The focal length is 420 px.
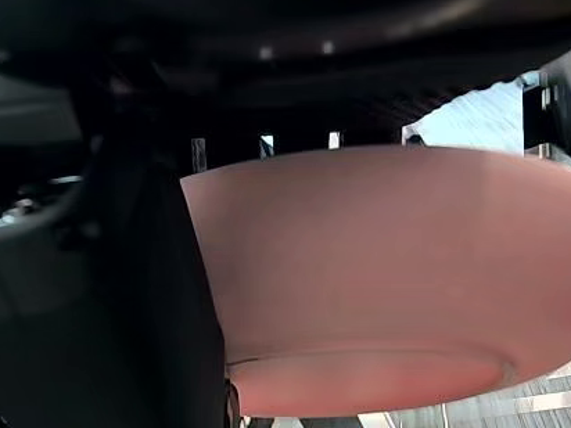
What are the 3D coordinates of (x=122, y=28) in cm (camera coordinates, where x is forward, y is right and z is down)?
(4.6, -1.7, -1.9)

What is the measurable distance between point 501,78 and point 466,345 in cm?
6.0

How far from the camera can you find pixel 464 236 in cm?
8.7

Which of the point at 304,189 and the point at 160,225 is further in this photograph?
the point at 304,189

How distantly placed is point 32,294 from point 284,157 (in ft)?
0.17

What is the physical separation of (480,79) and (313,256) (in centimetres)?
4.0

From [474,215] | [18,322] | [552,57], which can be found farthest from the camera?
[474,215]

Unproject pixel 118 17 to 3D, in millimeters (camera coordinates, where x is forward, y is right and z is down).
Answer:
(45, -17, -20)

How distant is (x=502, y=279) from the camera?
0.09 meters

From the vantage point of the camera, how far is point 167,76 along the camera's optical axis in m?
0.05

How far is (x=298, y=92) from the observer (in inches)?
2.32

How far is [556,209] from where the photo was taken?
0.09 m

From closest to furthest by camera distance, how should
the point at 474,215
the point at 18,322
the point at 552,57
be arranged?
the point at 18,322
the point at 552,57
the point at 474,215

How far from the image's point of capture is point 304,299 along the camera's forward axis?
0.09 meters

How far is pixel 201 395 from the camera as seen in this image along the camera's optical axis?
6.3 cm

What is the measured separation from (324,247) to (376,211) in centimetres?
1.2

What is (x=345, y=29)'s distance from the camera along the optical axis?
5.0 cm

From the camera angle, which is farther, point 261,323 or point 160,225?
point 261,323

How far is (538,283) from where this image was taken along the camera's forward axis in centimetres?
9.5

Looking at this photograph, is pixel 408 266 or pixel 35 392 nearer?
pixel 35 392

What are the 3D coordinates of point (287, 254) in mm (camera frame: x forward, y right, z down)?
(83, 0, 8)

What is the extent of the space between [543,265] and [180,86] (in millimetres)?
84
